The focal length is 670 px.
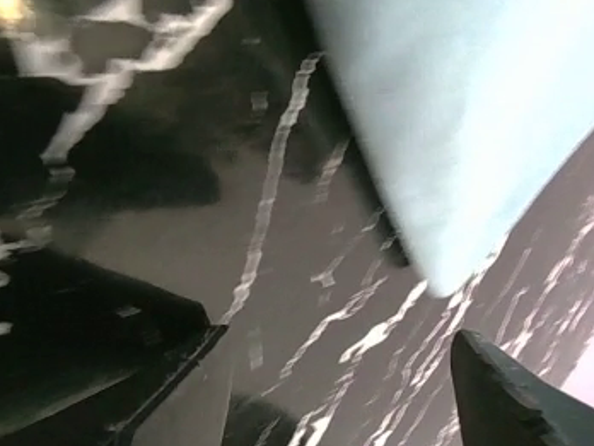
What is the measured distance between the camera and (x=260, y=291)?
0.513 feet

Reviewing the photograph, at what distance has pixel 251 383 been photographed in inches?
6.85

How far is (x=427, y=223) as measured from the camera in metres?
0.18

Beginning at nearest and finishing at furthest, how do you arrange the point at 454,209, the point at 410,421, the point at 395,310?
1. the point at 454,209
2. the point at 395,310
3. the point at 410,421

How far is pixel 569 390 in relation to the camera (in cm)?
62.3

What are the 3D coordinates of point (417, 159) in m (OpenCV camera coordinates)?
(0.028, -0.015, 0.155)

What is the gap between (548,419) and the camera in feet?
0.30

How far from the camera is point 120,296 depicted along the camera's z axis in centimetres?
12.4

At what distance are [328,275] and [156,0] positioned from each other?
0.308 ft

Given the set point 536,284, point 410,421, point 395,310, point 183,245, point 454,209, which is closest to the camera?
point 183,245

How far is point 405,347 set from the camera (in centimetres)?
24.4

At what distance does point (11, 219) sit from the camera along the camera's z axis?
0.10 m

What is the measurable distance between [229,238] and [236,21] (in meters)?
0.04

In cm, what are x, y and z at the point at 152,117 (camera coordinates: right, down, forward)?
(-2.3, -1.7, 11.1)

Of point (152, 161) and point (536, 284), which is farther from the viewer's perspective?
point (536, 284)

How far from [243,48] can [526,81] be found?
0.07 m

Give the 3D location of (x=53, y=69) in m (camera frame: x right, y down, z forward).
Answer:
(-0.033, -0.021, 0.095)

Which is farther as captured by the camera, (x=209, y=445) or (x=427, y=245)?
(x=427, y=245)

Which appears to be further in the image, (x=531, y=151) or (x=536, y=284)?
(x=536, y=284)

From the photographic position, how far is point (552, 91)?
0.17 m
